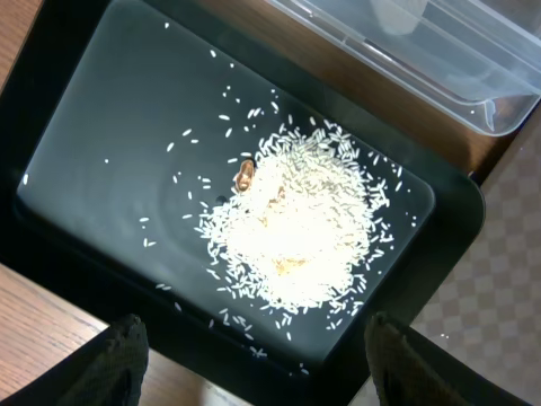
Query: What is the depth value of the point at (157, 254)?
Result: Roughly 25.1cm from the viewpoint.
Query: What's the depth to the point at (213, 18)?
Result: Around 20.4cm.
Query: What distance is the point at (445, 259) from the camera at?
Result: Depth: 22.5cm.
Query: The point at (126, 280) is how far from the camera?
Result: The point at (126, 280) sits about 25.3cm away.
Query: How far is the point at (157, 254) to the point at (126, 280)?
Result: About 3.0cm, straight-line.
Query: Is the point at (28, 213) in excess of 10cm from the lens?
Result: yes
